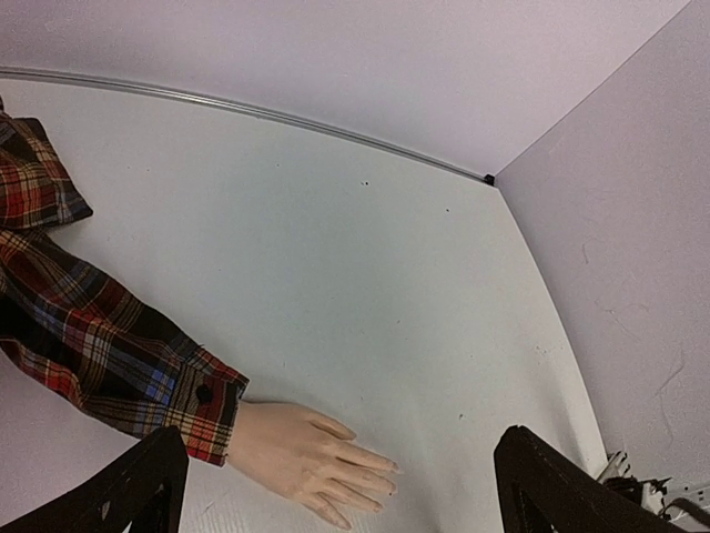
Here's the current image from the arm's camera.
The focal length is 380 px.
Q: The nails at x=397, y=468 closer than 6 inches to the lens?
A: nope
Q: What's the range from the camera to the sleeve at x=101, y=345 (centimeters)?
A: The depth is 23.5 centimeters.
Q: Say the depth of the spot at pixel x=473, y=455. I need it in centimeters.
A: Close to 41.7 centimeters.
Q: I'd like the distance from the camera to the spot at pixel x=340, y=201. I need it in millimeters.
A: I'd say 529 millimeters.
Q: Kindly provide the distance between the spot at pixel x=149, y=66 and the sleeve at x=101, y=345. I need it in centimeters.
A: Just about 41.2 centimeters.
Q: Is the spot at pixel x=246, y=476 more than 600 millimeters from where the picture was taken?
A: nope
